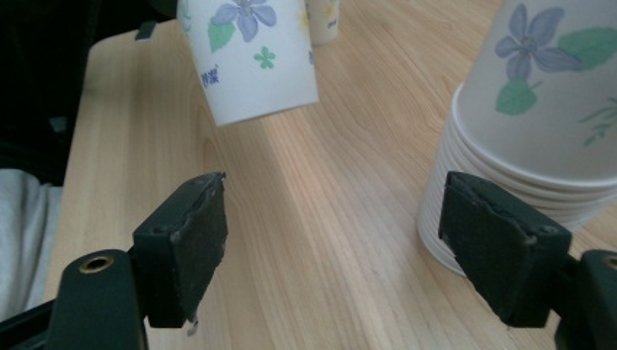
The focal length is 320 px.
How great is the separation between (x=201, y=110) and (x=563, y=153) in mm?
283

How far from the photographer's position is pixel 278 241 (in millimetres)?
212

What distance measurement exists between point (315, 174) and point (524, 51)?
0.541 feet

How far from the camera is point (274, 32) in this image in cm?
13.2

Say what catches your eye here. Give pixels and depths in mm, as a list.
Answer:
- held cup [251, 50]: 132 mm

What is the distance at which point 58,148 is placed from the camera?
0.331 m

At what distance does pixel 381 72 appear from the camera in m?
0.311

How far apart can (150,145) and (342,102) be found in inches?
7.01

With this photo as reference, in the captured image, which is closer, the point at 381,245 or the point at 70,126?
the point at 381,245

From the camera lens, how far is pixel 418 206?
0.710 feet

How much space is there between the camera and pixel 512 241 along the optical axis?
0.069m

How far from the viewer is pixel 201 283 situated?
0.077 metres

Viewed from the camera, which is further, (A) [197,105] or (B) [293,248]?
(A) [197,105]

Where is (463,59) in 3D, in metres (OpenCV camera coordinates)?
(0.153, -0.113, 0.310)

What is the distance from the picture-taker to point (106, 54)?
39.6cm

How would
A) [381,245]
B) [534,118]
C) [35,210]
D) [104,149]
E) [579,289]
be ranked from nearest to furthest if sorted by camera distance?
1. [579,289]
2. [534,118]
3. [381,245]
4. [35,210]
5. [104,149]

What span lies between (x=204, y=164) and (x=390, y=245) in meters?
0.161

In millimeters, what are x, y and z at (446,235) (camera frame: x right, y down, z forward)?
(42, 19, 97)
